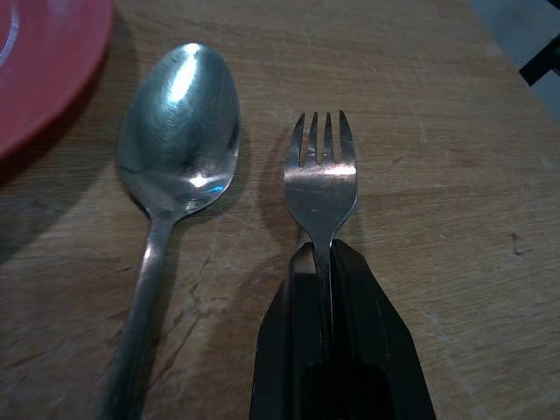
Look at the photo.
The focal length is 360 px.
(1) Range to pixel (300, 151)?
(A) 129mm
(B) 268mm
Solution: (A) 129mm
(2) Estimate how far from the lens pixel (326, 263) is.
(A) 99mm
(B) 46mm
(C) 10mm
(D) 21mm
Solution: (A) 99mm
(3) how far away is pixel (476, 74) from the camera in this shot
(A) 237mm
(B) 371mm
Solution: (A) 237mm
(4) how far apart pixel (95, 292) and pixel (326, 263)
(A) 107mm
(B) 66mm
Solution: (B) 66mm
